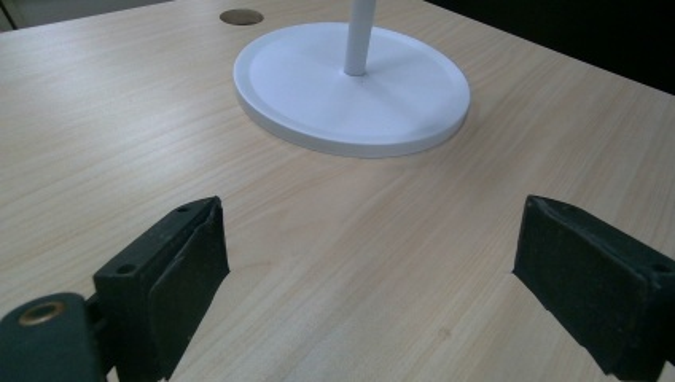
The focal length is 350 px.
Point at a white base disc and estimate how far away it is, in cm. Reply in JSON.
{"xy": [351, 91], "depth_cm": 28.3}
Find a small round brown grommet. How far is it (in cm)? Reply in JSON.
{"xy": [241, 18], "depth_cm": 38.6}
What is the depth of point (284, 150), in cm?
24.0
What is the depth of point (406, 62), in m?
0.327
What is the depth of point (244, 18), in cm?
38.7
